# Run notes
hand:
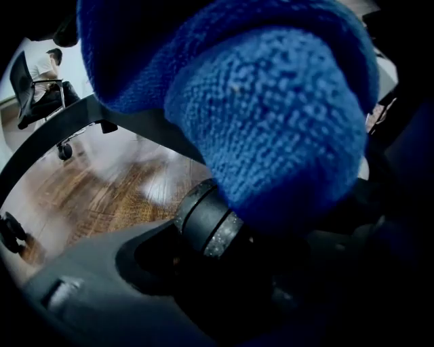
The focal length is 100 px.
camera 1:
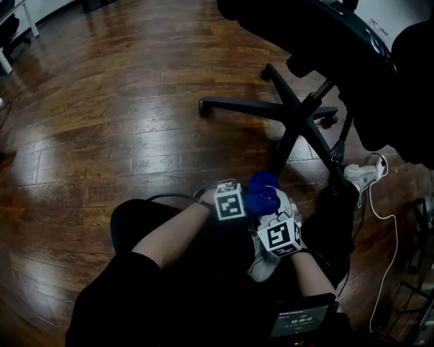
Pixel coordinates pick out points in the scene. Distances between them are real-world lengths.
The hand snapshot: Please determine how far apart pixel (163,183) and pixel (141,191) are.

Estimated: 1.5 in.

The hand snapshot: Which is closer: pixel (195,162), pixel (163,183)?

Pretty sure it's pixel (163,183).

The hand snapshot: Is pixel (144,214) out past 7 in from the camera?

No.

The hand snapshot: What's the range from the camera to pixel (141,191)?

5.2 in or so.

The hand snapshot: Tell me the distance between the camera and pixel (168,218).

Close to 4.2 in.

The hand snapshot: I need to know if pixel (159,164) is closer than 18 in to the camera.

Yes.

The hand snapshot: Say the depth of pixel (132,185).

Estimated at 5.5 in.

